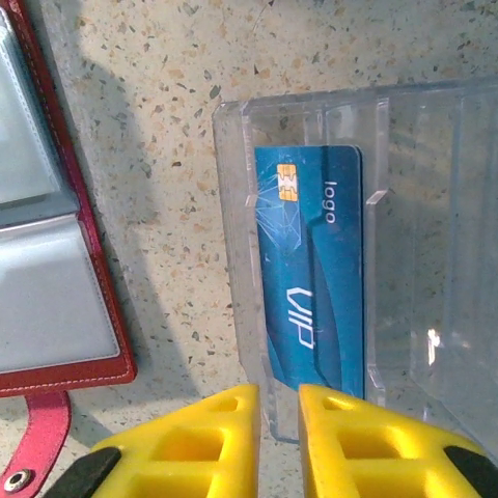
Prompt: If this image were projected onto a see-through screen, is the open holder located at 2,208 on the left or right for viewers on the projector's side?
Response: left

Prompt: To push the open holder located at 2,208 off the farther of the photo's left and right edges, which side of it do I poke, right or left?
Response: left

